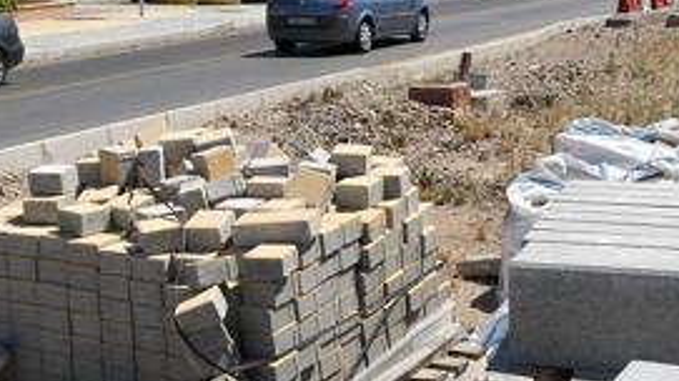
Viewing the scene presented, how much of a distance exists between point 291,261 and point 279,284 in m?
0.10

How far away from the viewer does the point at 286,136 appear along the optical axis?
13.2m

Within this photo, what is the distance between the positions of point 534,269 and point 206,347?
4.41 feet

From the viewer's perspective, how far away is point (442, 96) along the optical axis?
14580 millimetres

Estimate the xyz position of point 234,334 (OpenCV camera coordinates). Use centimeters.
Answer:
(-41, 56, 458)

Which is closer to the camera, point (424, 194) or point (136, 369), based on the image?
point (136, 369)

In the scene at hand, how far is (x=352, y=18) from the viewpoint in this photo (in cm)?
2298

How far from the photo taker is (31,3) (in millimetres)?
38857

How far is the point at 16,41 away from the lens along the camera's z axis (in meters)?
19.9

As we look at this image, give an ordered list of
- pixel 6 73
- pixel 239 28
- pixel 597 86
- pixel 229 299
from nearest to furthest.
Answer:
pixel 229 299 < pixel 597 86 < pixel 6 73 < pixel 239 28

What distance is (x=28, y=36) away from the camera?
27.8m

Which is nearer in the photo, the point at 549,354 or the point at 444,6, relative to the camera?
the point at 549,354

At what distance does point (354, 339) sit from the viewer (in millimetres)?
5101

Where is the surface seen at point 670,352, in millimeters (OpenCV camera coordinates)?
(1289, 630, 4568)

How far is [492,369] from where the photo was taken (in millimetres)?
4880

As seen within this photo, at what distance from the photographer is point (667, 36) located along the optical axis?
2355cm

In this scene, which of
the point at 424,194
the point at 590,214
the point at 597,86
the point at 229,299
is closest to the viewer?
the point at 229,299

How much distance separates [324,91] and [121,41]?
39.9 feet

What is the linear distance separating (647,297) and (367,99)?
11091mm

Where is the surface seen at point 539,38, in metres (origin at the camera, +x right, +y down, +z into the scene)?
(4.33, -3.27, 25.26)

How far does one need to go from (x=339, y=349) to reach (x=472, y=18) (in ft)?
100

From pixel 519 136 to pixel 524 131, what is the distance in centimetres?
27
